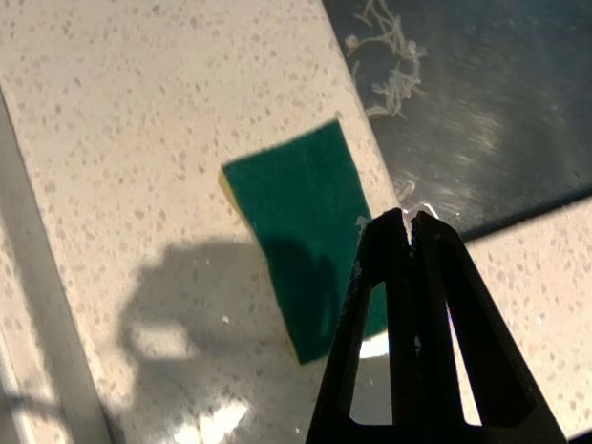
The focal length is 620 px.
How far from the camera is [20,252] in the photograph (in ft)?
0.81

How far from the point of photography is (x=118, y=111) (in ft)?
0.95

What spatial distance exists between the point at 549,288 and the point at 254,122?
0.15 meters

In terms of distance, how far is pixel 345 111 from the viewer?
289mm

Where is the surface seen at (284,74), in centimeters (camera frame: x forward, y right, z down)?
(29.4, -0.4, -6.8)

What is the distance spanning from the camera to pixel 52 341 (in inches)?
9.56

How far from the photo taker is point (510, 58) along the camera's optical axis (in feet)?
1.70

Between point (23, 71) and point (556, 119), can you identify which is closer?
point (23, 71)

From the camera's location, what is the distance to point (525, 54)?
0.52 meters

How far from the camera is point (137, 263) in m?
0.27

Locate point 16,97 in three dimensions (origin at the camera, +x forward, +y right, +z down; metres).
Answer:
(0.292, -0.123, -0.055)

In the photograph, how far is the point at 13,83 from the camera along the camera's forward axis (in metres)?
0.29

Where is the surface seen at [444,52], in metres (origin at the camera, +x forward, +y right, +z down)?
(0.523, 0.126, -0.142)

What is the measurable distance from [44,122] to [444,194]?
0.32 meters

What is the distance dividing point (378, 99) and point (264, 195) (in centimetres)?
28.3

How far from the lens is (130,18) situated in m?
0.30

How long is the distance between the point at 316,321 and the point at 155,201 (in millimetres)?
88

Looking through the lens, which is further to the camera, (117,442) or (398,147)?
(398,147)

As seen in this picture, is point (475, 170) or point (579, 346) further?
point (475, 170)

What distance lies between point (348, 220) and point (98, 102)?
4.89 inches
